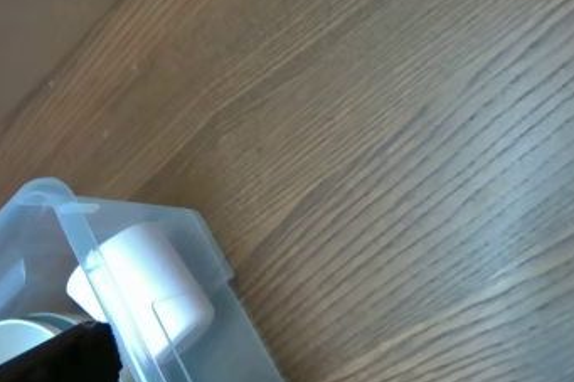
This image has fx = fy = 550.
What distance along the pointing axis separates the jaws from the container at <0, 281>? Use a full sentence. In the gripper's forward direction, the gap from the tips to the container at <0, 281> measures 24.0 cm.
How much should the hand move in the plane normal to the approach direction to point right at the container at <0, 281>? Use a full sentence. Aligning the claw with the container at <0, 281> in the end effector's frame takes 26.4 cm to the left and 17.2 cm down.
